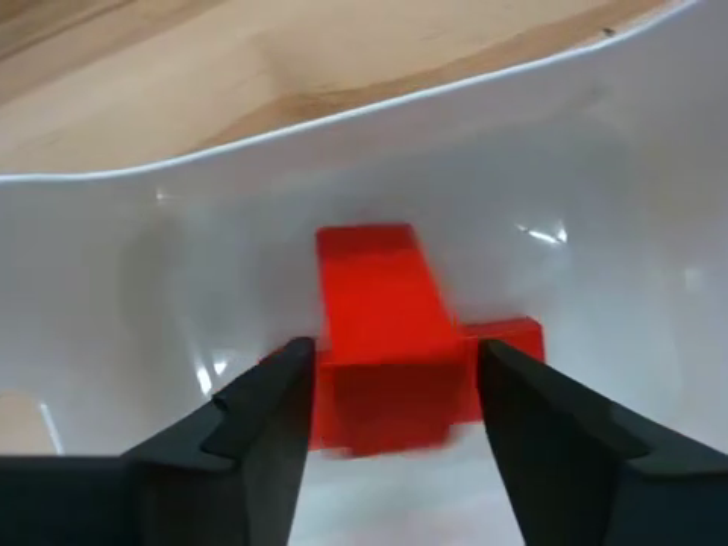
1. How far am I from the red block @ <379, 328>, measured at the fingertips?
10 millimeters.
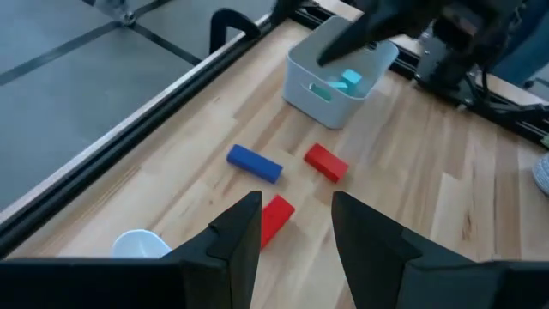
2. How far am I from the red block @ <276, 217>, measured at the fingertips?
225 millimeters.
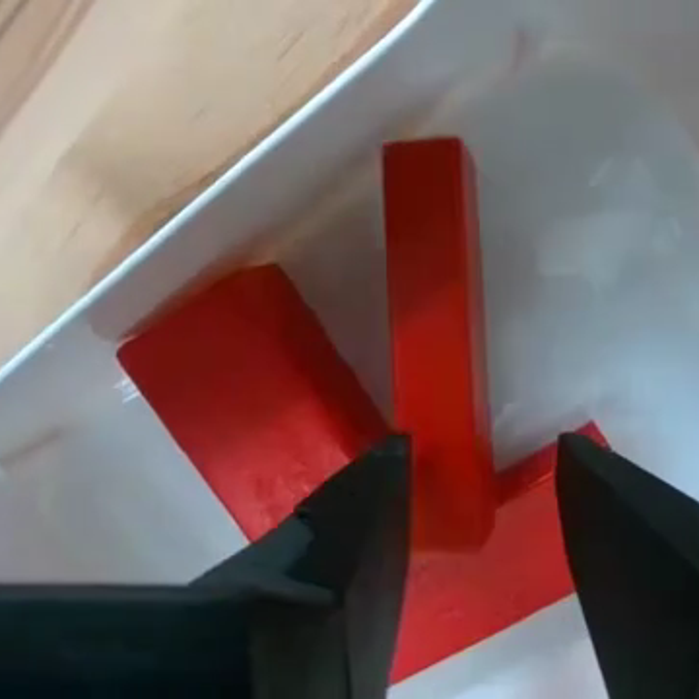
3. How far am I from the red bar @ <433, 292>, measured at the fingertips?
33 millimeters.
